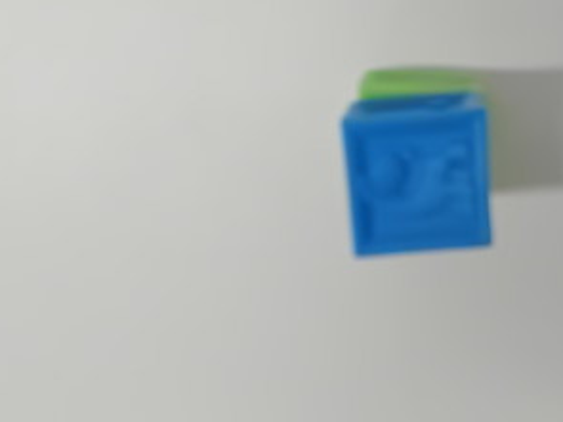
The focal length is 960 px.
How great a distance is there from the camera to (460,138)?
0.357 meters

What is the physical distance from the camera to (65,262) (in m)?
0.494

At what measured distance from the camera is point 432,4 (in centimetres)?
44.2

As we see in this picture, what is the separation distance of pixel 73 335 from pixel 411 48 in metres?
0.220

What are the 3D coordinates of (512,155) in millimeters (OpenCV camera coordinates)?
(109, -27, 450)

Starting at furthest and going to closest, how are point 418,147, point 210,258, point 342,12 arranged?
1. point 210,258
2. point 342,12
3. point 418,147

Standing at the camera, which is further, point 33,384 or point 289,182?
point 33,384

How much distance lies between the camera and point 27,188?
1.605 ft

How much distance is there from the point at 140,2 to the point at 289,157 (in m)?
0.096

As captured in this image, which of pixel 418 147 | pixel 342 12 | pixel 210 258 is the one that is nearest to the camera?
pixel 418 147

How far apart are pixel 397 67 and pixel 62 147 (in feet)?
0.537

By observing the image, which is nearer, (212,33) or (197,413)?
(212,33)

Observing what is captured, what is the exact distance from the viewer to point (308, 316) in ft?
1.583

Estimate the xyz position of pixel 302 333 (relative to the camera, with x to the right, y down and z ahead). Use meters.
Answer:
(0.010, 0.061, 0.485)

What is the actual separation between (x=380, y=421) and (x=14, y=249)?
0.655ft

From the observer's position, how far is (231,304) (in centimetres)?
48.7

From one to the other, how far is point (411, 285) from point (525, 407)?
87 millimetres

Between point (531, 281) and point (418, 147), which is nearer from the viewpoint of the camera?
point (418, 147)

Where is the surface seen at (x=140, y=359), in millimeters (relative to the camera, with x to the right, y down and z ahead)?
(-71, 76, 500)

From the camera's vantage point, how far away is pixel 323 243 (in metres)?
0.473

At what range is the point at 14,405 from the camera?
0.516 metres

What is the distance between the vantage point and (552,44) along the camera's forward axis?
1.433ft

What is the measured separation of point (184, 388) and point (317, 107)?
0.159 m
